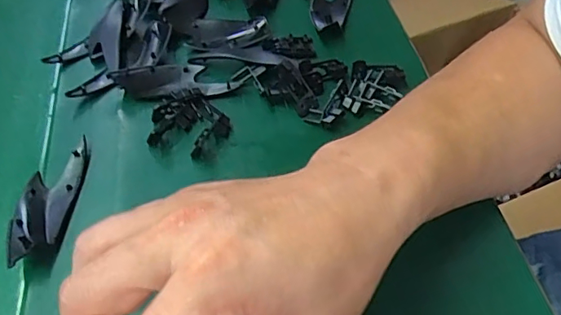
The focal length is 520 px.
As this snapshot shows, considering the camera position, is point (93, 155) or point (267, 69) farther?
point (267, 69)

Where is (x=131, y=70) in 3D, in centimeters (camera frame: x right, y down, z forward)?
(-11.5, -6.7, 40.1)

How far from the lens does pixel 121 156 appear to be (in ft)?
1.203

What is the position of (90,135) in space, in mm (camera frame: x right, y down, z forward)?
(-138, -16, 374)

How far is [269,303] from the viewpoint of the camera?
193 millimetres

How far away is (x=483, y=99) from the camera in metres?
0.307

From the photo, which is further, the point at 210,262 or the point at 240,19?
the point at 240,19

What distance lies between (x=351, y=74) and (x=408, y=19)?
0.934 metres

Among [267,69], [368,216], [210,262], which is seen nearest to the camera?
[210,262]

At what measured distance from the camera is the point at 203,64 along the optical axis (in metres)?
0.422

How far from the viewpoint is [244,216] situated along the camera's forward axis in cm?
20.4

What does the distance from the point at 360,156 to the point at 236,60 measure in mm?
189

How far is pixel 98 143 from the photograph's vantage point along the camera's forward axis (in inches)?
14.56

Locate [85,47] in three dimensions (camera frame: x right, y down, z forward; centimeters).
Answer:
(-16.3, -9.2, 43.1)

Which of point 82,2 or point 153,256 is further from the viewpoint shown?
point 82,2

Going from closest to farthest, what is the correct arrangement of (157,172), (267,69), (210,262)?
(210,262)
(157,172)
(267,69)

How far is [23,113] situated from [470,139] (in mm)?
325

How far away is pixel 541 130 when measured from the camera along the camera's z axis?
32.1 cm

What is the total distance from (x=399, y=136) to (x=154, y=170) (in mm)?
174

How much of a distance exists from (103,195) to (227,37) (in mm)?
180

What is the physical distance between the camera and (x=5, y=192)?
0.356 meters

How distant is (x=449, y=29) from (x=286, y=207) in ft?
2.629

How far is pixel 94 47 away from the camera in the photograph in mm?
421
